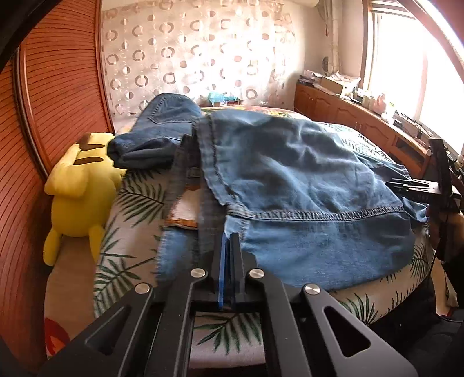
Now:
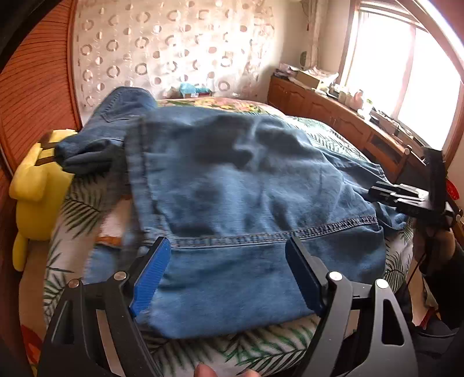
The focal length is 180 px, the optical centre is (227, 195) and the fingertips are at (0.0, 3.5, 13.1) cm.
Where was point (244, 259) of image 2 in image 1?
[307, 231]
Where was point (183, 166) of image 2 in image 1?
[244, 158]
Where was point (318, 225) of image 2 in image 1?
[359, 209]
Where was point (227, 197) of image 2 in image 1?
[286, 183]
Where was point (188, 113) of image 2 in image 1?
[246, 114]
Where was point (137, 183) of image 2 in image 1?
[209, 171]
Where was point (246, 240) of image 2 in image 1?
[307, 216]
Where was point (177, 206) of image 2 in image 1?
[247, 188]
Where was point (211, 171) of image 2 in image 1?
[269, 163]
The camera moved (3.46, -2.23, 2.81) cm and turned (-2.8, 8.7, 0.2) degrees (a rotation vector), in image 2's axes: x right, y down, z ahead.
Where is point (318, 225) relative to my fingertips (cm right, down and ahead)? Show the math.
Match in image 1: (359, 209)
Lens distortion: significant, but it mostly cancels in the depth
Corrected for the turn = (359, 209) rotated by (2.8, -8.7, -0.2) degrees = (321, 199)
Shift in y = 199 - 225 = -26 px
Pixels from centre = 199 - 195 = 4 px
Depth = (focal length * move down - pixels from centre * move ahead) / shift = (180 * (-2.23) - 4 * 2.81) / (-26) = (-401.4 - 11.24) / (-26) = -412.64 / (-26) = 15.9 cm
Right of the camera: about 9.1 cm
Down from the camera: about 2.9 cm
Offset = (right, down, depth) - fingertips = (9.1, 2.9, 15.9) - (0.0, 3.5, 13.1) = (9.1, -0.6, 2.8) cm
Is that point where the fingertips would close? no
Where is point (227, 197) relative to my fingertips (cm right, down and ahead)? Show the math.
Match in image 1: (286, 183)
Lens distortion: too large to triangulate
Estimated depth: about 17.1 cm
Right of the camera = (x - centre x) * depth / focal length = (227 - 227) * 17.1 / 180 = 0.0 cm
Down from the camera = (y - centre y) * depth / focal length = (197 - 195) * 17.1 / 180 = 0.2 cm
Offset = (right, down, depth) - fingertips = (0.0, 0.2, 17.1) - (0.0, 3.5, 13.1) = (0.0, -3.3, 4.0) cm
Is that point where the fingertips would close? no
